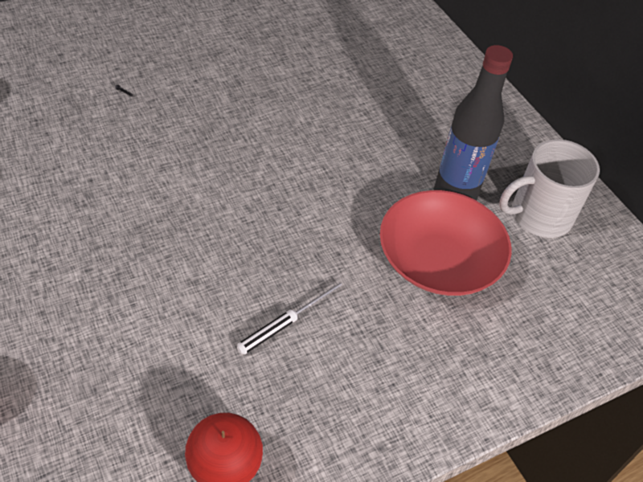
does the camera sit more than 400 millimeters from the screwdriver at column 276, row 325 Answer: yes
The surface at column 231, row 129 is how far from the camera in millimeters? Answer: 1086 millimeters
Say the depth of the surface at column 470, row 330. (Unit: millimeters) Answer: 909 millimeters
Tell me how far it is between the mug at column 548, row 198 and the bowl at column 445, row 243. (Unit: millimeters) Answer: 137 millimeters
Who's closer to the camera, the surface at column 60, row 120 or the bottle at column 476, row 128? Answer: the bottle at column 476, row 128
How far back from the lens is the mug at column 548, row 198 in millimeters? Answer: 954 millimeters
